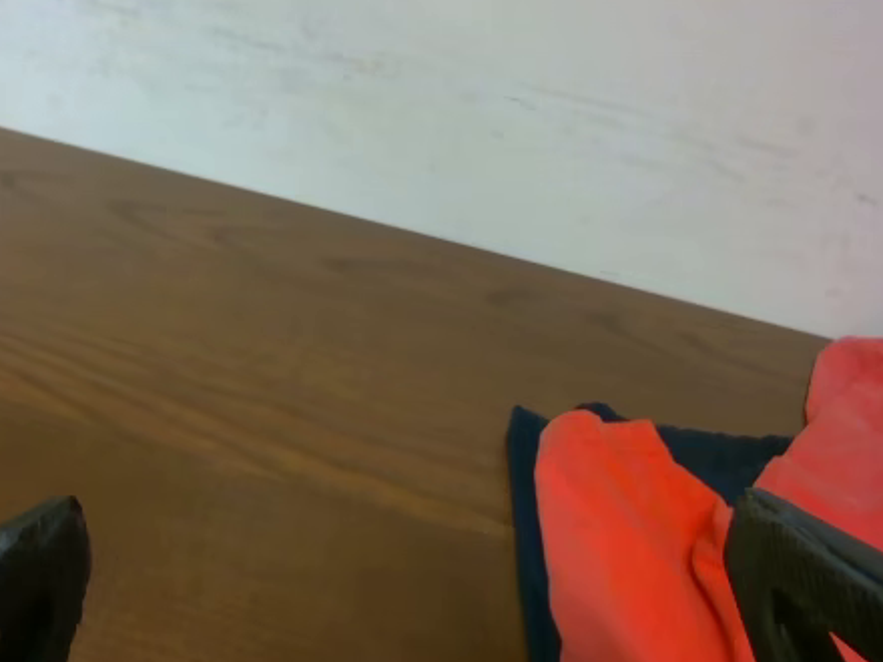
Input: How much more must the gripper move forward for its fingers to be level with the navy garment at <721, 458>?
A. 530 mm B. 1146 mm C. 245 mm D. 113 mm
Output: C
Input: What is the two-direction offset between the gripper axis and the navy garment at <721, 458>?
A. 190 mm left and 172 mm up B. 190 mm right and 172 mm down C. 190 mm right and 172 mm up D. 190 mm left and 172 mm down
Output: B
